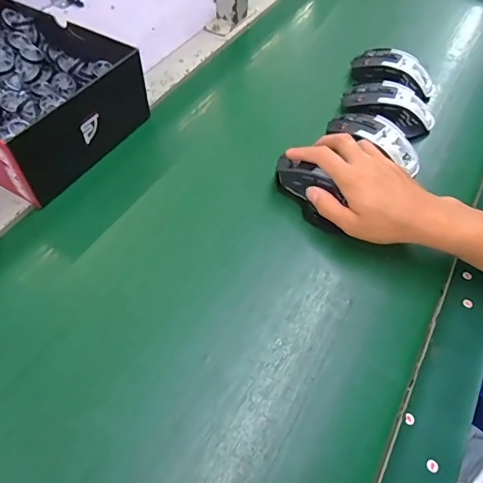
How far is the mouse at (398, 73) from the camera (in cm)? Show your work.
Opposite edges: (351, 61), (433, 85)
True size ≈ 11.9 cm
Size in the image = √((433 - 351)² + (85 - 61)²) = 85 px
Focal length ≈ 420 px
Distance = focal length × true size / size in the image = 420 × 11.9 / 85 = 58.8 cm
